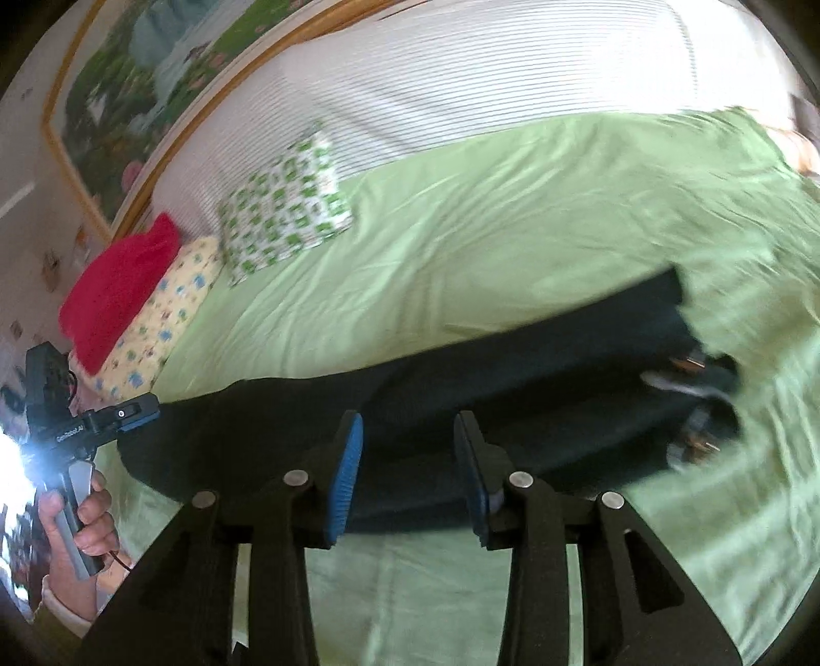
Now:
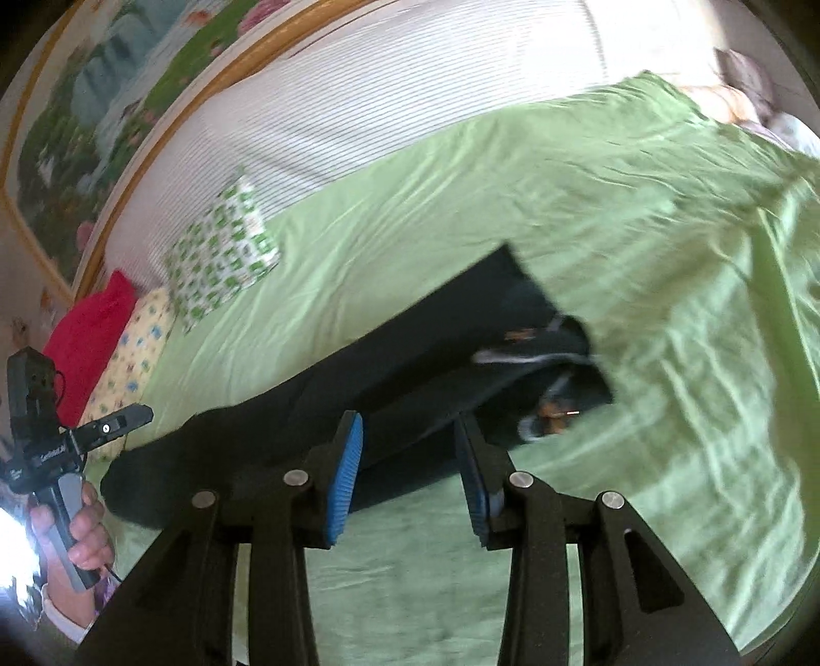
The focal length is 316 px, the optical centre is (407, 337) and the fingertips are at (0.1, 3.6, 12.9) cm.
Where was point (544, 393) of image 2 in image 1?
[686, 423]
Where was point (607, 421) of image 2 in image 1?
[728, 457]
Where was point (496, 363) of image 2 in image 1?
[673, 391]
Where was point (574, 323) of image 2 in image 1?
[730, 361]
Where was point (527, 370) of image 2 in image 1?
[690, 400]
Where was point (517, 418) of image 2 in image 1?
[665, 445]
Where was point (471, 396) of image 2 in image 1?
[635, 416]
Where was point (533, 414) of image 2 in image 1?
[680, 442]
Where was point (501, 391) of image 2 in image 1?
[660, 415]
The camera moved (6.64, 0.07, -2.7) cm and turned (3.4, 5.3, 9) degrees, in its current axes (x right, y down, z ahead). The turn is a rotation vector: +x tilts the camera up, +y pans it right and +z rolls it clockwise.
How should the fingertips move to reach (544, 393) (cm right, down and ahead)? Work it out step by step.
Match in image 1: (686, 423)
Lens distortion: too large to triangulate
Estimated depth ≈ 13.8 cm
Right of the camera ≈ 6.4 cm
Down from the camera ≈ 2.6 cm
From the fingertips = (right, down, depth) - fingertips = (6.4, 2.6, 13.8) - (0.1, 3.6, 12.9) = (6.3, -1.0, 0.9) cm
Between the fingers? no
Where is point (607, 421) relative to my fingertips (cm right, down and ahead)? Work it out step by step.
Match in image 1: (728, 457)
Lens distortion: too large to triangulate
Estimated depth ≈ 12.4 cm
Right of the camera ≈ 9.5 cm
Down from the camera ≈ 4.0 cm
From the fingertips = (right, down, depth) - fingertips = (9.5, 4.0, 12.4) - (0.1, 3.6, 12.9) = (9.4, 0.4, -0.5) cm
Between the fingers? no
